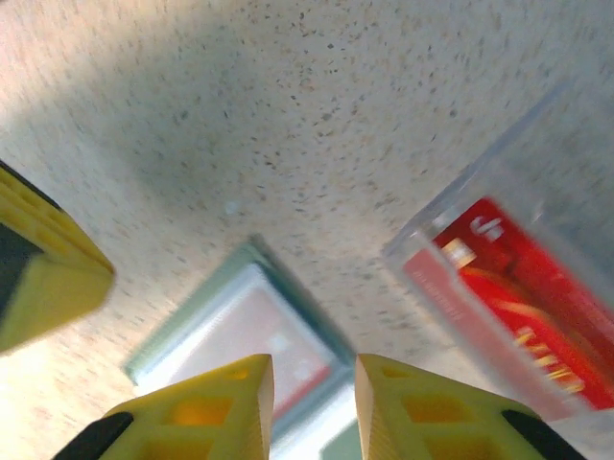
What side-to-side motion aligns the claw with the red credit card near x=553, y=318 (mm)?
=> right 87 mm
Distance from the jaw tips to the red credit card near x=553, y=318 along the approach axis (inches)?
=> 1.5 in
